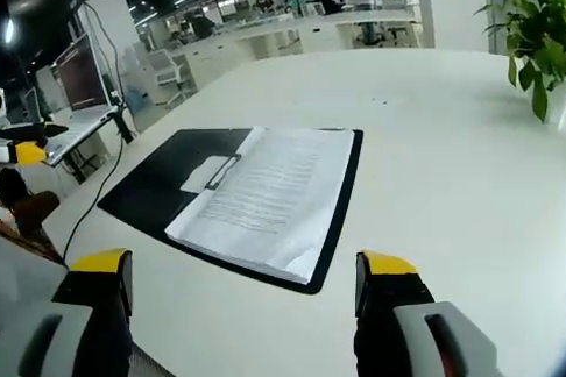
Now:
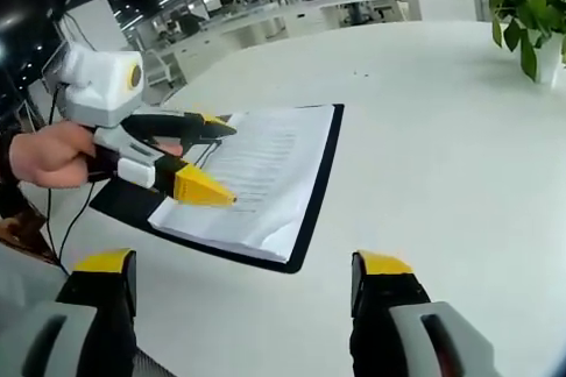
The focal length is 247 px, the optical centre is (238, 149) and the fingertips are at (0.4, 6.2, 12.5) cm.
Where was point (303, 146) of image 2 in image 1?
[324, 170]
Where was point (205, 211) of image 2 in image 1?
[225, 227]
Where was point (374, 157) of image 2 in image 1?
[391, 187]
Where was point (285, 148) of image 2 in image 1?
[307, 171]
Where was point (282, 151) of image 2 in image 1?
[303, 174]
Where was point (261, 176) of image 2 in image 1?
[283, 197]
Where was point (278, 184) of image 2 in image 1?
[301, 207]
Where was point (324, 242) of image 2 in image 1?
[344, 265]
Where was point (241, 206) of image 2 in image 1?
[263, 226]
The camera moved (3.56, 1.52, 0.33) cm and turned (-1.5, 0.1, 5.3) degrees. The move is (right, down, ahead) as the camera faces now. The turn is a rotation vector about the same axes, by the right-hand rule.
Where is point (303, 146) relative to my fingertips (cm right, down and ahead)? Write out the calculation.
Match in image 1: (324, 170)
Lens distortion: too large to triangulate
Estimated depth ≈ 35.4 cm
Right of the camera ≈ 9.5 cm
Down from the camera ≈ -0.6 cm
Offset = (right, down, depth) - fingertips = (9.5, -0.6, 35.4) - (0.4, 6.2, 12.5) = (9.1, -6.8, 22.9) cm
Is that point where the fingertips would close? no
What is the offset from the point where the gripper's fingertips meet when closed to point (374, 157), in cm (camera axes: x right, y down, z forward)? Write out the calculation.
Match in image 1: (391, 187)
Lens distortion: too large to triangulate
Estimated depth ≈ 28.6 cm
Right of the camera ≈ 17.6 cm
Down from the camera ≈ 1.0 cm
Offset = (right, down, depth) - fingertips = (17.6, 1.0, 28.6) - (0.4, 6.2, 12.5) = (17.2, -5.2, 16.1) cm
Is that point where the fingertips would close? no
